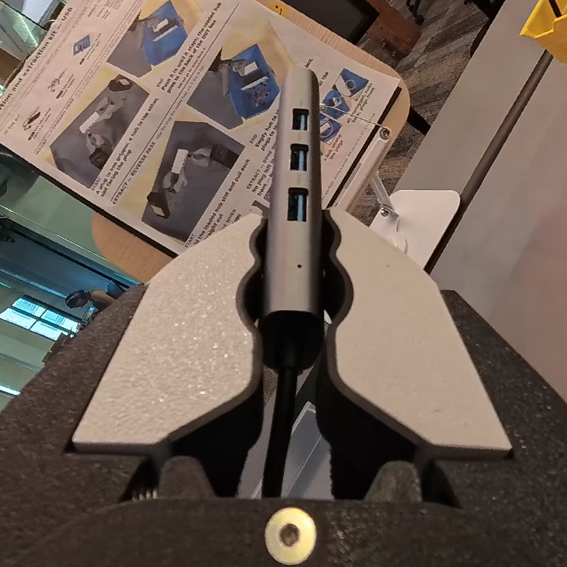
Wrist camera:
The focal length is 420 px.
whats closer to the camera the spot at pixel (394, 453) or the slim grey metal hub at (295, 177)
a) the spot at pixel (394, 453) b) the slim grey metal hub at (295, 177)
a)
distance the spot at pixel (550, 328) and the slim grey metal hub at (295, 177)
a) 43.3 inches b) 22.7 inches c) 11.9 inches
c)
is the spot at pixel (351, 240) closer than 9 inches to the camera
a) No b) Yes
b)
